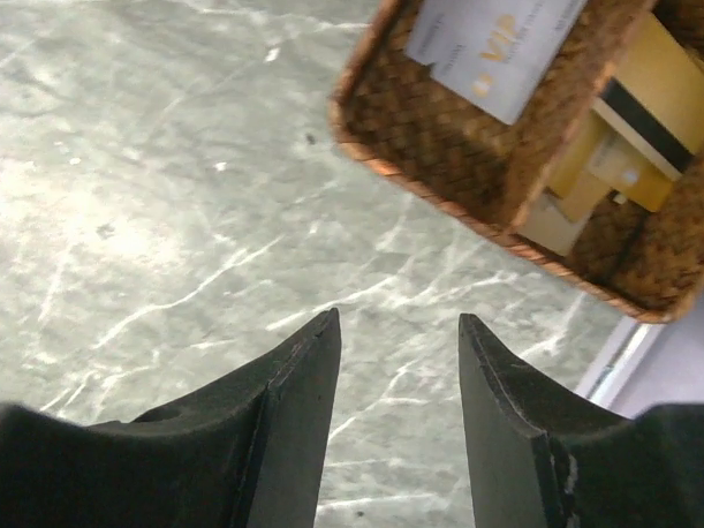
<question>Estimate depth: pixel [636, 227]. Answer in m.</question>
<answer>0.285</answer>
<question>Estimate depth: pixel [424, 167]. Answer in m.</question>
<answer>0.284</answer>
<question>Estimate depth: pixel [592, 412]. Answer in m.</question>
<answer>0.072</answer>
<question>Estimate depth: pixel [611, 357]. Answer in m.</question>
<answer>0.306</answer>
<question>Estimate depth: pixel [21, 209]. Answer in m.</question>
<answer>0.305</answer>
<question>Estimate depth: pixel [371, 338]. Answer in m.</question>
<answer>0.310</answer>
